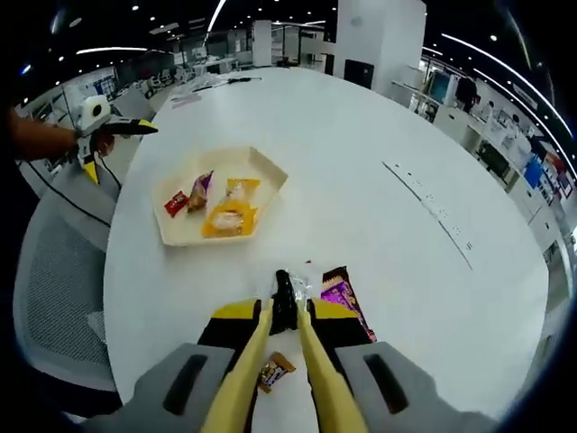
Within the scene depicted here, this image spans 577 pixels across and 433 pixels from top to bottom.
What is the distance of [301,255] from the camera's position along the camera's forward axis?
0.762 ft

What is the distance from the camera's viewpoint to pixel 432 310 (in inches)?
6.79

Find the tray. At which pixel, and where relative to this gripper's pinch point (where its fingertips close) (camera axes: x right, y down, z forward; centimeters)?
[270,176], offset (-3.5, -12.1, 17.4)

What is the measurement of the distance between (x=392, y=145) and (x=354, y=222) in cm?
31.4

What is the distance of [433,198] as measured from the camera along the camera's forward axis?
0.302 meters

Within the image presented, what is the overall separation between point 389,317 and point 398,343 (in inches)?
1.40

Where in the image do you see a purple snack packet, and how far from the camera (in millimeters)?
(341, 294), 175 millimeters

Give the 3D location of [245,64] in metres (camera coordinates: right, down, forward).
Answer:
(-1.263, -4.844, 4.506)

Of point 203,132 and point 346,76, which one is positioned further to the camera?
point 346,76

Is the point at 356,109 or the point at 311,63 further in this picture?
the point at 311,63

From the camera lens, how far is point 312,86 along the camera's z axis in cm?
81.0

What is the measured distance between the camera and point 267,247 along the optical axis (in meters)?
0.239

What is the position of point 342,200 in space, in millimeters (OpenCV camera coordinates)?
(89, -27, 292)

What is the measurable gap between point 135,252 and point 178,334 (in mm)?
149

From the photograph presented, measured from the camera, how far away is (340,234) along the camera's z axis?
0.251 m

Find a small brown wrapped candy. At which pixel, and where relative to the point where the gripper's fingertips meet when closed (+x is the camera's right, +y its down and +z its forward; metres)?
(271, 371), offset (-0.025, 0.096, 0.015)

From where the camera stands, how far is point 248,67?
15.065 ft

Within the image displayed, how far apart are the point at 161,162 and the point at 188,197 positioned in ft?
0.589

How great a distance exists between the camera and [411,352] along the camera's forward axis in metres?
0.144

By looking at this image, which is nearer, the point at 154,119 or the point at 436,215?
the point at 436,215
